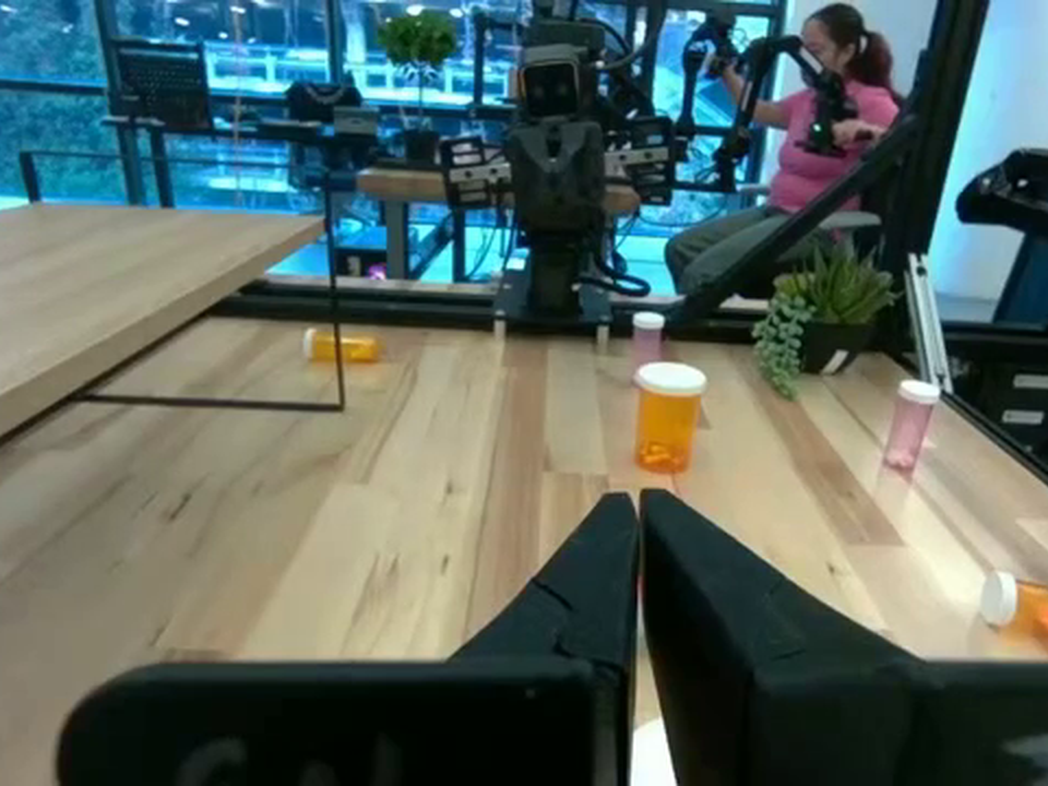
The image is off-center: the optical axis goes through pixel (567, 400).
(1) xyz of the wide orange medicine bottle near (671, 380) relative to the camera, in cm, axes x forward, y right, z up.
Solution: (47.0, 6.8, 1.3)
